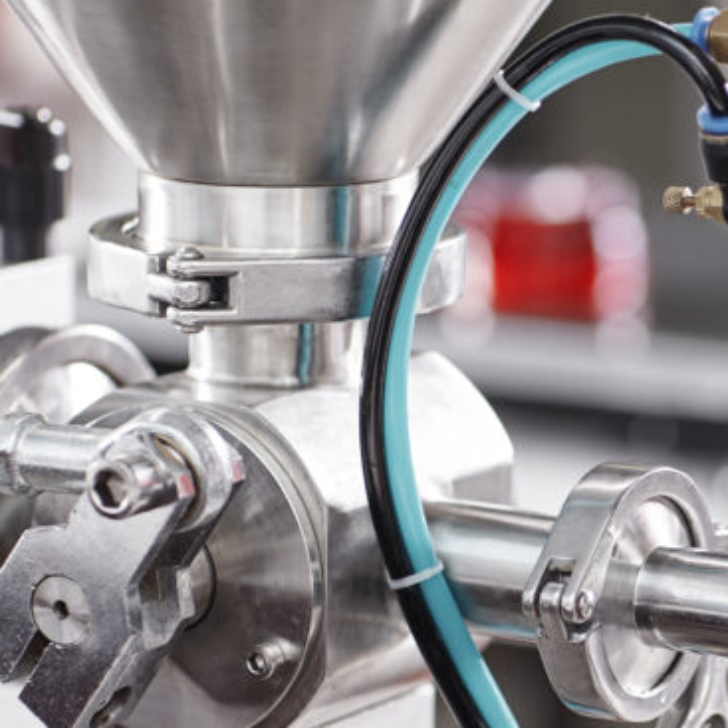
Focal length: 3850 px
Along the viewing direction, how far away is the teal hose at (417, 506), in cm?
~93.9 cm

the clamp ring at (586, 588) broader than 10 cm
No

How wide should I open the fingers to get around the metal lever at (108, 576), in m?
~0.042 m

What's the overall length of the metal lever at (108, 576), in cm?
~8.0 cm

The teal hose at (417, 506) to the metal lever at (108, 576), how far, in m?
~0.076 m

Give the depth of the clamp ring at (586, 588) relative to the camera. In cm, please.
~91.5 cm

